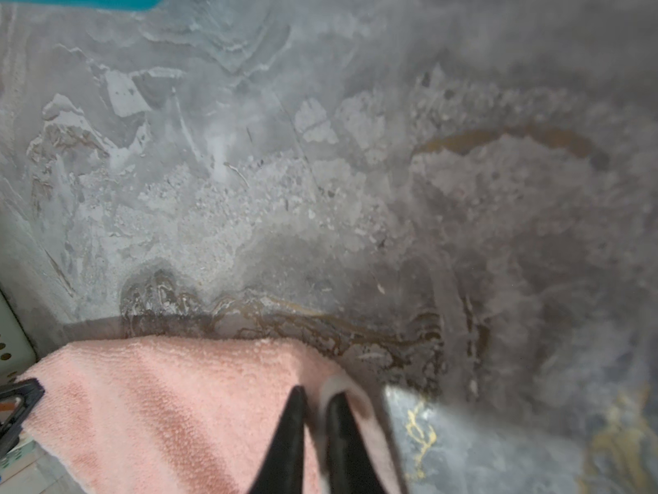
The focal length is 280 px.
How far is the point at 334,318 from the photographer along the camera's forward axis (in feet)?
0.335

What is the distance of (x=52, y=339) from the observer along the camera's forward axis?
278mm

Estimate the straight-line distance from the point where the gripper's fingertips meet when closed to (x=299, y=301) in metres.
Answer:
0.032

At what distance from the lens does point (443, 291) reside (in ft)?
0.268

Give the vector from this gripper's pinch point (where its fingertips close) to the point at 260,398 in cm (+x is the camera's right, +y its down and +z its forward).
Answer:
(-2.5, 1.3, 2.5)

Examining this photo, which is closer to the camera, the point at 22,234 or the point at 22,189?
the point at 22,189

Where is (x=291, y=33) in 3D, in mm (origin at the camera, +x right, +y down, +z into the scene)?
(-12, -62, 84)

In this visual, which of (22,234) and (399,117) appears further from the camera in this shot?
(22,234)

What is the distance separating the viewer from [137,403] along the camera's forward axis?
0.570ft

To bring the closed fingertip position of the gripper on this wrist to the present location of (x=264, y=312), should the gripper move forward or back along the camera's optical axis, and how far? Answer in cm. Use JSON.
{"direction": "forward", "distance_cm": 2.4}

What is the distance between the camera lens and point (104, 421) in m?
0.204

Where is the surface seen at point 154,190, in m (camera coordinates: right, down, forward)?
(-0.089, -0.027, 0.136)

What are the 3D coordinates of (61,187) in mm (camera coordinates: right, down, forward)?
(-192, -40, 187)

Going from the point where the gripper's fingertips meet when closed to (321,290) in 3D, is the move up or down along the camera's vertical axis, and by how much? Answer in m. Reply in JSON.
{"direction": "up", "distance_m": 0.034}

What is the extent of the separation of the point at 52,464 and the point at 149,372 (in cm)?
52.2

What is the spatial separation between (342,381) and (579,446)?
2.55 inches

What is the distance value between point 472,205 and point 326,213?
43 mm

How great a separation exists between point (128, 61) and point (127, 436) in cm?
22.1

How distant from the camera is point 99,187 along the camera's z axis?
0.161 metres

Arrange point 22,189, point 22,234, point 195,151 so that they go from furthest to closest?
point 22,234 → point 22,189 → point 195,151

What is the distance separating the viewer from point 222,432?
0.142 metres

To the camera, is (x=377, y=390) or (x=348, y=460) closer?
(x=348, y=460)

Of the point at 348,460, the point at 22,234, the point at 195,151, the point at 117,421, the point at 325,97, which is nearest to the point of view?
the point at 348,460

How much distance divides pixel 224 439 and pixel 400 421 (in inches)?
3.83

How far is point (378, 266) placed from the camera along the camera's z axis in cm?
8.9

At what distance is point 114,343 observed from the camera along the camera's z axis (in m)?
0.182
